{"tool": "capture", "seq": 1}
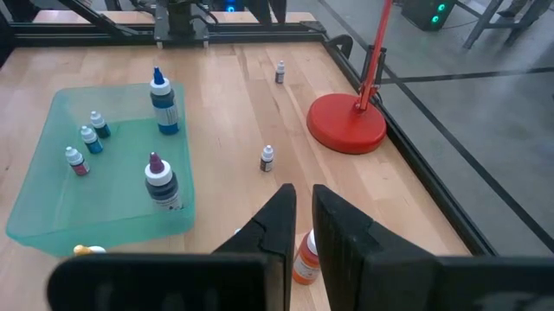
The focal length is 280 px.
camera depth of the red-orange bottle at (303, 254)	0.31 meters
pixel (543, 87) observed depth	2.75 meters
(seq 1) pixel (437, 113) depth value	2.26 meters
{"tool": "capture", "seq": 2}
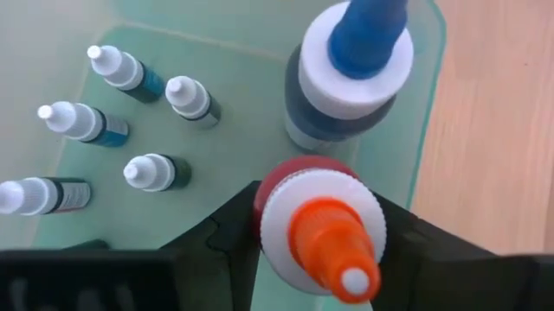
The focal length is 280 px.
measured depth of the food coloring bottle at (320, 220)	0.06 meters
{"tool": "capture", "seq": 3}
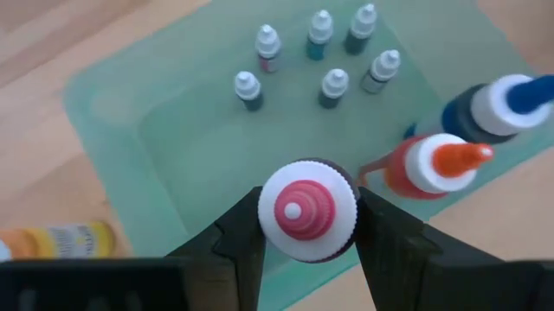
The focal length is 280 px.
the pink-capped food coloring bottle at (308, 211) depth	0.08 meters
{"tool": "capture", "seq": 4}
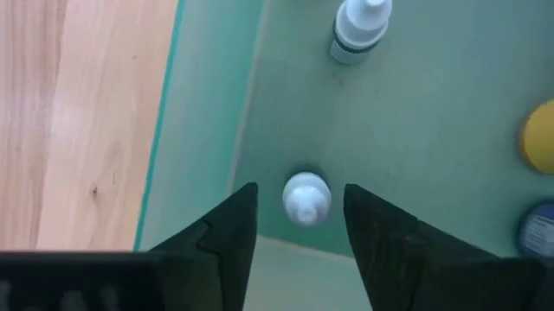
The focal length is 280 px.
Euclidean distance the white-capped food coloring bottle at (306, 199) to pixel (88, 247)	0.12 meters
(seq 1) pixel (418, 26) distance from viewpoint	3.47 meters
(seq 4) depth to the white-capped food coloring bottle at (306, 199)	0.11 meters
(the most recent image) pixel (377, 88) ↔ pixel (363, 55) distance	0.02 meters
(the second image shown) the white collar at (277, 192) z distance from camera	0.07 meters
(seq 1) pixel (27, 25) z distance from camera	0.61 meters
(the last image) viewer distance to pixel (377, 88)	0.13 meters
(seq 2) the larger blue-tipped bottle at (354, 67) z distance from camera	0.06 meters
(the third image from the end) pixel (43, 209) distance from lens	0.14 meters
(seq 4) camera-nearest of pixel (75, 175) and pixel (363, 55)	pixel (363, 55)
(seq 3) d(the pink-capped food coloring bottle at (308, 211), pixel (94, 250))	0.19 meters
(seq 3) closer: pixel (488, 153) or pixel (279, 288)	pixel (488, 153)
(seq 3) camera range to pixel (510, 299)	0.04 meters
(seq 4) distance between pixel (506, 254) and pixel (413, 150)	0.06 meters
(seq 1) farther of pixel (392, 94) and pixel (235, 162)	pixel (392, 94)
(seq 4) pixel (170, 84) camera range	0.14 meters
